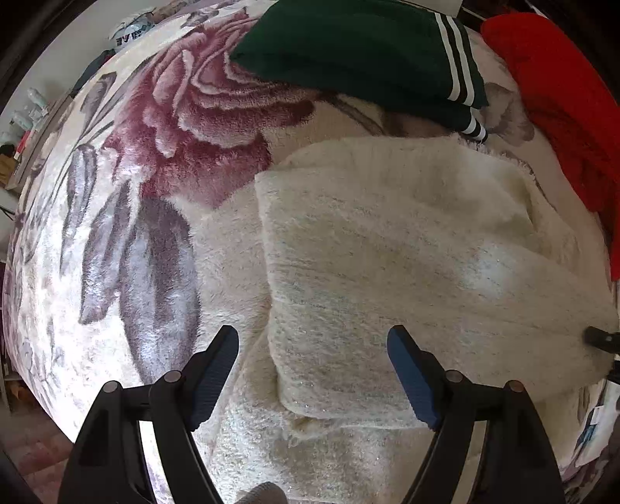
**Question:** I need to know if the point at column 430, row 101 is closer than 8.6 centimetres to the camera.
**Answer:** No

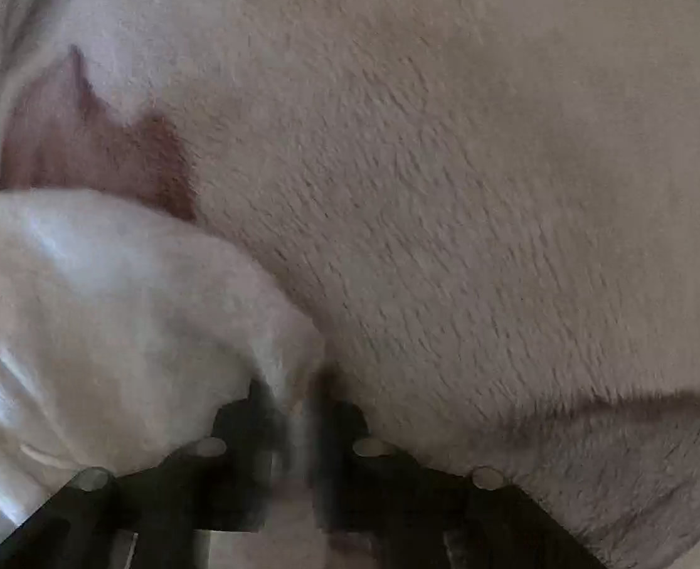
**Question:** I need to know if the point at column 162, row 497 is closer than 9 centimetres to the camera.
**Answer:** Yes

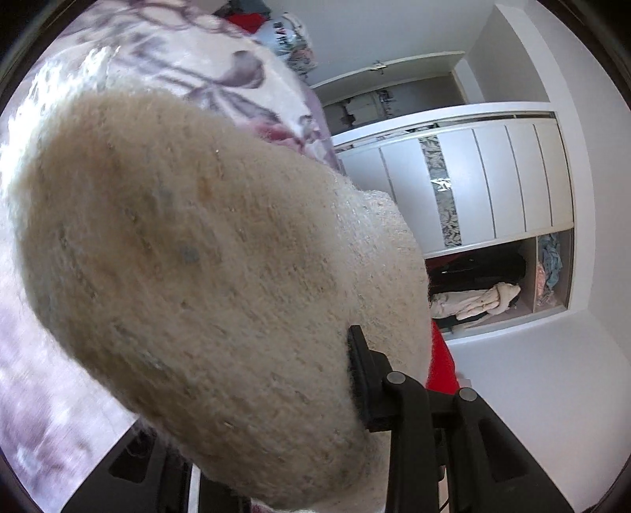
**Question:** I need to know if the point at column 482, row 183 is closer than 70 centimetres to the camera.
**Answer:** No

